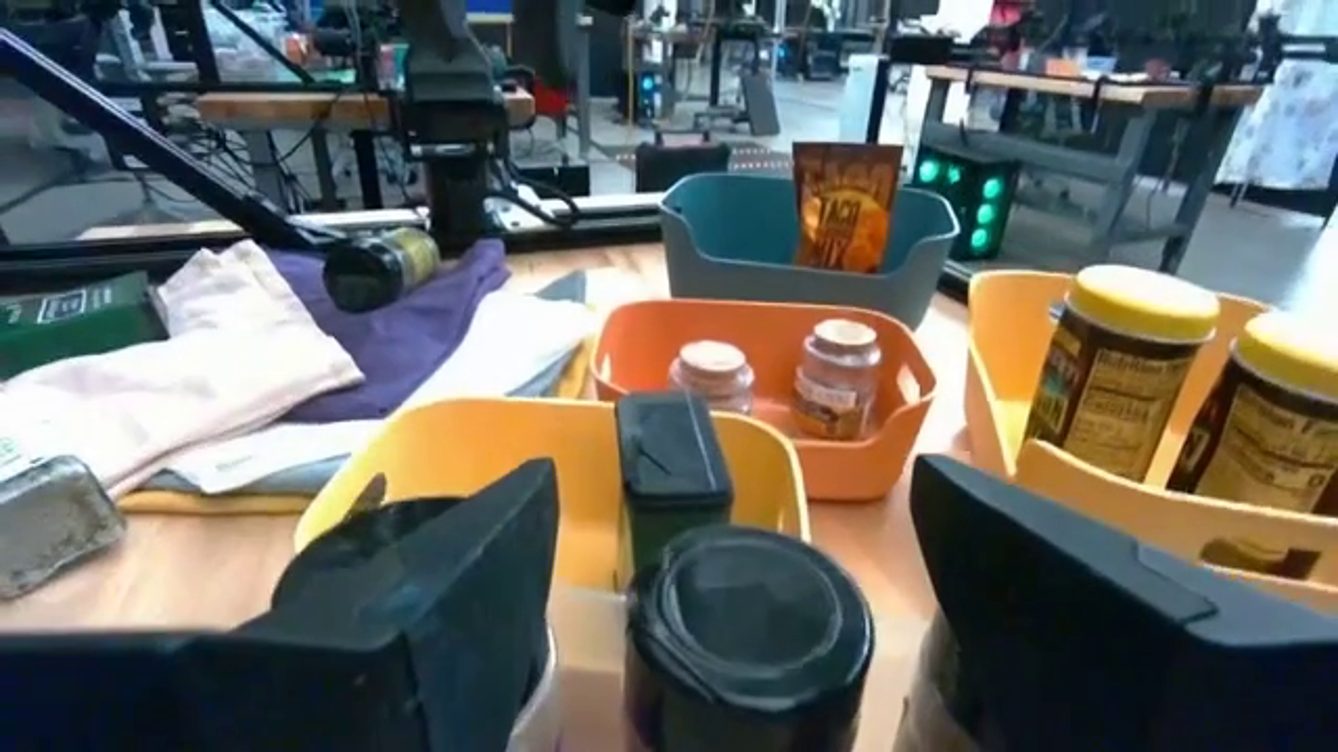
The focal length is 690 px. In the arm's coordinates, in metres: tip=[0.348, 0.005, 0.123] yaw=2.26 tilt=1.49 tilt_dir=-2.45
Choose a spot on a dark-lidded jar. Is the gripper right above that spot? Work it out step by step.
Dark-lidded jar: at (747, 608)
Going straight down, the gripper lands at: (731, 532)
Error right in the picture ≈ 0.001 m
Error up in the picture ≈ -0.016 m
Picture right, in the arm's axes = (cos(yaw), sin(yaw)) = (cos(2.26), sin(2.26)) = (-0.636, 0.772)
Picture up, in the arm's axes = (-sin(yaw), cos(yaw)) = (-0.772, -0.636)
Move = error right · picture right + error up · picture up = 0.001 · (-0.636, 0.772) + (-0.016) · (-0.772, -0.636) = (0.012, 0.011) m
New position = tip + move = (0.348, 0.005) + (0.012, 0.011) = (0.360, 0.016) m
Distance to move = √(0.012² + 0.011²) = 0.016 m
Lined up (within 0.02 m)? 0.016 < 0.02, so yes
